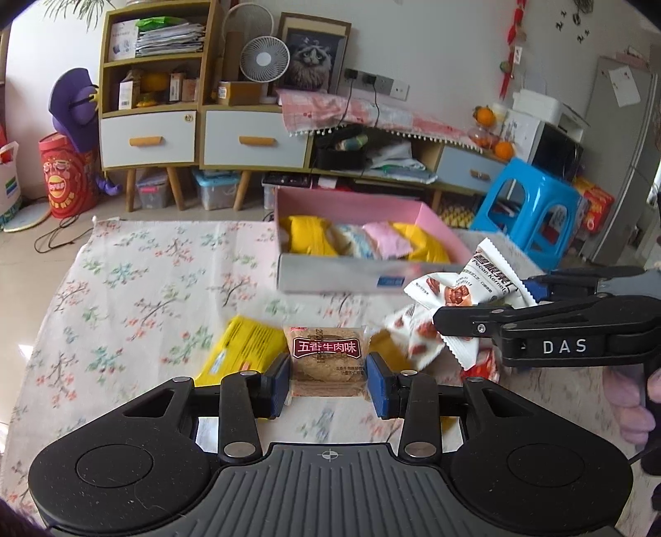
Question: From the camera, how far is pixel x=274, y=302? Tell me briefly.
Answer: 31.5 centimetres.

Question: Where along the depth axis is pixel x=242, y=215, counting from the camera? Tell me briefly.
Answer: Looks like 111.9 centimetres.

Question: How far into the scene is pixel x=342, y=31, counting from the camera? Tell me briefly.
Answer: About 93.3 centimetres.

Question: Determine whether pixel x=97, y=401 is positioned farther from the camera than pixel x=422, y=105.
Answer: No.

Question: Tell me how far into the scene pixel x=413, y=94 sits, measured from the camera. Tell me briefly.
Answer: Somewhere near 119.8 centimetres.

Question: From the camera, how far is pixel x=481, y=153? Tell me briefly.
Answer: About 115.3 centimetres from the camera.

